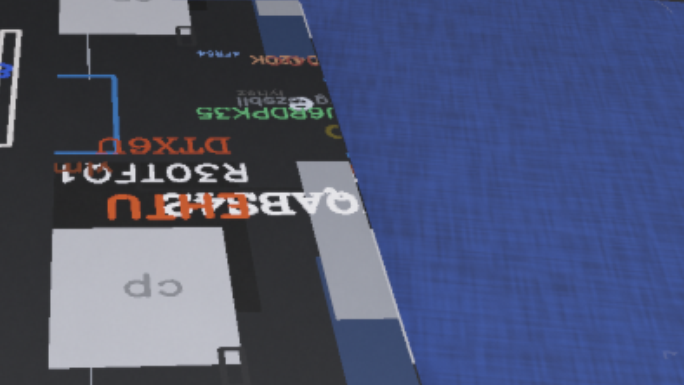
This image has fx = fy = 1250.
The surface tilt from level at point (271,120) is 0 deg.
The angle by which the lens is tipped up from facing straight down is 57 deg.
